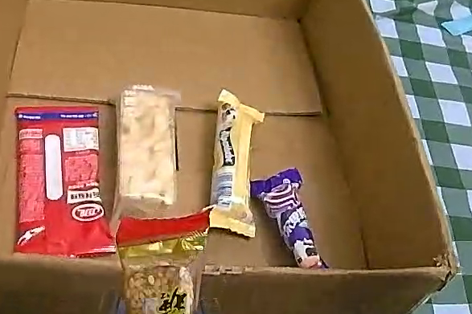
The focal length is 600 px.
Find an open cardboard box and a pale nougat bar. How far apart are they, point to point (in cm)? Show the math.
Open cardboard box: at (374, 80), depth ≈ 40.5 cm
Pale nougat bar: at (149, 144), depth ≈ 41.0 cm
Difference in the image plane ≈ 16.7 cm
Depth difference = 41.0 - 40.5 = 0.5 cm
Distance = sqrt(difference in the image plane^2 + depth difference^2) = sqrt(16.7^2 + 0.5^2) = 16.7 cm
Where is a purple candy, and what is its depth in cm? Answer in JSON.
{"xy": [289, 214], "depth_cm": 38.6}
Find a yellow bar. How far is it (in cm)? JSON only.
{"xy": [233, 162], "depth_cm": 40.9}
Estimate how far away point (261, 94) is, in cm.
48.8
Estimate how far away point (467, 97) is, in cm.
55.7
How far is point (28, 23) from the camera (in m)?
0.506
